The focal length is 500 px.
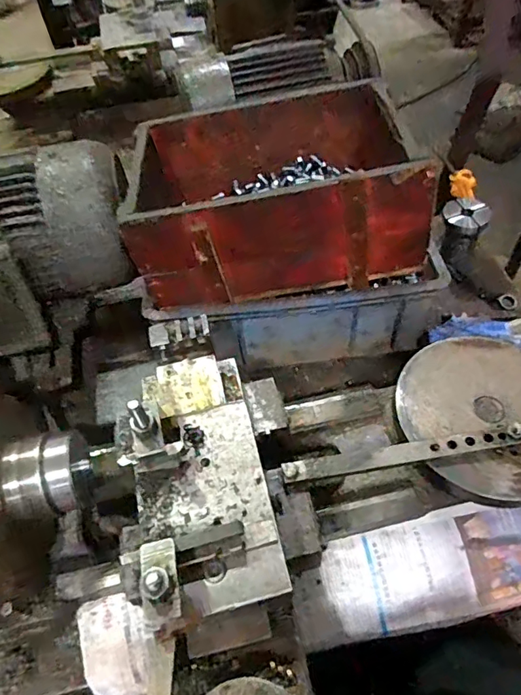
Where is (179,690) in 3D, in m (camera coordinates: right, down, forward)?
(-0.064, 0.271, 0.392)

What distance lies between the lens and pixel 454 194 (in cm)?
89.8

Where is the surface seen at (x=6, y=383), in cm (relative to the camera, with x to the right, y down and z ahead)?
(-32.9, 4.7, 64.2)

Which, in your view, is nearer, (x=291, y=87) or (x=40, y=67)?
(x=291, y=87)

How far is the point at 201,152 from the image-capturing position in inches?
28.41

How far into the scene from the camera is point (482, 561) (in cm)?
54.1

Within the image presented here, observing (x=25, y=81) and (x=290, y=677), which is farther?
(x=25, y=81)

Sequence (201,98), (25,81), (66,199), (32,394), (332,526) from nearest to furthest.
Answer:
(332,526)
(66,199)
(32,394)
(201,98)
(25,81)

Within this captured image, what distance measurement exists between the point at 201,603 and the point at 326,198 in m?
0.411

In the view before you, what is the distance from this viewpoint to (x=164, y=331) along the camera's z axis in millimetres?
568

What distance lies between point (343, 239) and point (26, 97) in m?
0.944

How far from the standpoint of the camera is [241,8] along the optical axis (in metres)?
1.016

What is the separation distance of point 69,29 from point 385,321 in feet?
8.219

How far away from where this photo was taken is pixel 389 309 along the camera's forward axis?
69.2 cm

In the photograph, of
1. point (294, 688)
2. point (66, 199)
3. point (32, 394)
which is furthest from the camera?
point (32, 394)

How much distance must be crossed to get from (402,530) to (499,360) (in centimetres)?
21.8

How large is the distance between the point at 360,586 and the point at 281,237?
402 mm

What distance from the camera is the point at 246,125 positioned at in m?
0.723

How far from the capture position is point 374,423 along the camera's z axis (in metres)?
0.561

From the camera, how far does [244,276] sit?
633 mm

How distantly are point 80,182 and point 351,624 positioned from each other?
1.911ft

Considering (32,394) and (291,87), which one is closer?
(32,394)

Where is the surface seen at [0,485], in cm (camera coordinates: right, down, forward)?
(-20.3, 10.8, 38.9)
